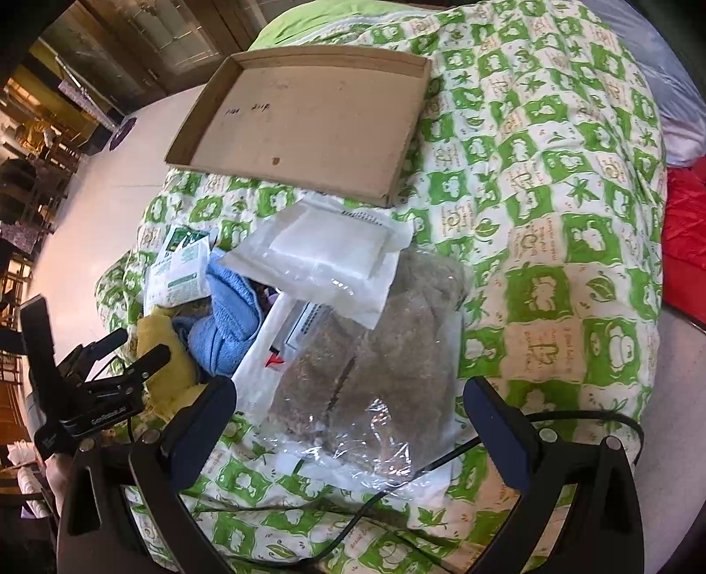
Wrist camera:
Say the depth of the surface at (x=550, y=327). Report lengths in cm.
Looks like 12.4 centimeters.

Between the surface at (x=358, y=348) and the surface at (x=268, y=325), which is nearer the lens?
The surface at (x=358, y=348) sits closer.

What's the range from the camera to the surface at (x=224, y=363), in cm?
Around 20.4 centimeters.

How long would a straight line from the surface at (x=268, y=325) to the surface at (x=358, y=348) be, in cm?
Around 7.2 centimeters.

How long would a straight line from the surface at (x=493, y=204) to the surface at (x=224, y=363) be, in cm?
It comes to 26.0 centimeters.

